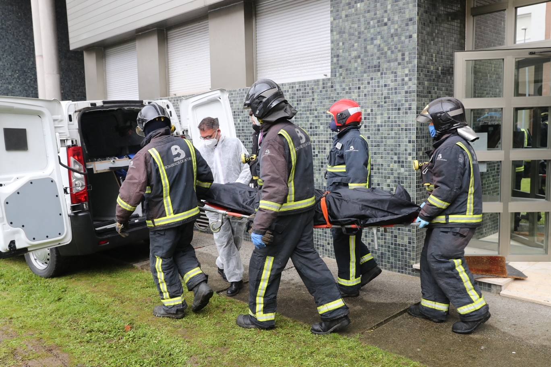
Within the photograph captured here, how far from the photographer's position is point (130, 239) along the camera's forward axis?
5.66 m

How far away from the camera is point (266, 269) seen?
3.83m

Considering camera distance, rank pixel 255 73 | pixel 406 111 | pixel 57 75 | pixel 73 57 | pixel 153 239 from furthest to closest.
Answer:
pixel 73 57 → pixel 57 75 → pixel 255 73 → pixel 406 111 → pixel 153 239

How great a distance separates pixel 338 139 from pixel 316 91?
5.15ft

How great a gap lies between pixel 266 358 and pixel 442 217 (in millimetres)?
1811

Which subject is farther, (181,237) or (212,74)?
(212,74)

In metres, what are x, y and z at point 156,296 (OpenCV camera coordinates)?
(-1.24, 1.19, 4.85)

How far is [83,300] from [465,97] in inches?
184

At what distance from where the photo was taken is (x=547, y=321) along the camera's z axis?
3998 millimetres

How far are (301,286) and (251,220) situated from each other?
143 cm

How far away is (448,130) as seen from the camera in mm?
3891

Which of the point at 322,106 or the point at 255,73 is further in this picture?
the point at 255,73

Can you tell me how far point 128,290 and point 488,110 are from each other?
14.7 feet

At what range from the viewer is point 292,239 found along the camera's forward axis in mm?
3803

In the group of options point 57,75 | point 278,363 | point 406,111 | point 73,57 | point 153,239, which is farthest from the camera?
point 73,57

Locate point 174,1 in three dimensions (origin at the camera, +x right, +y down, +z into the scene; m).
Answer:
(-1.82, -3.28, 8.33)

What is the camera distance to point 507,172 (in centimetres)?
523

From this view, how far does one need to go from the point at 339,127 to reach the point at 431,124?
0.92 metres

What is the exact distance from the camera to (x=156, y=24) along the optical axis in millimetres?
9000

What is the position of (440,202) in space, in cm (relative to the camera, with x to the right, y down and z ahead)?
(133, 15, 372)

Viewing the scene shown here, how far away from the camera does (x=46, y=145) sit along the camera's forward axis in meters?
4.77

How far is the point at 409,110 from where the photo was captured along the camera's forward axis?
202 inches

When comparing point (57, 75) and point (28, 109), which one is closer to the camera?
point (28, 109)
